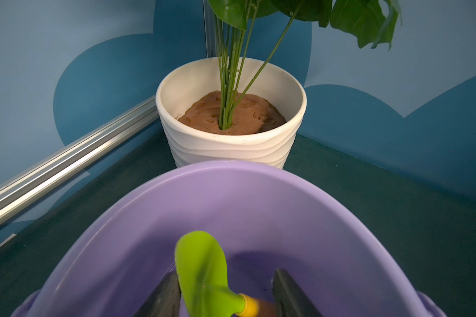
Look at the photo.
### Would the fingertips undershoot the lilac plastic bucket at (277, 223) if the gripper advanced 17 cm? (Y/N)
N.

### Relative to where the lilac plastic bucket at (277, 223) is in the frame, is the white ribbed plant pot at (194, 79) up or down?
Up.

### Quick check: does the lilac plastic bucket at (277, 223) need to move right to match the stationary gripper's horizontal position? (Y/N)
N.

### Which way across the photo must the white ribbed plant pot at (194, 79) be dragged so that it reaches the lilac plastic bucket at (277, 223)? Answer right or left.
Right.

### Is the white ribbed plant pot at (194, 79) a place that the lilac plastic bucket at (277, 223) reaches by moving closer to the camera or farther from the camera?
Farther.

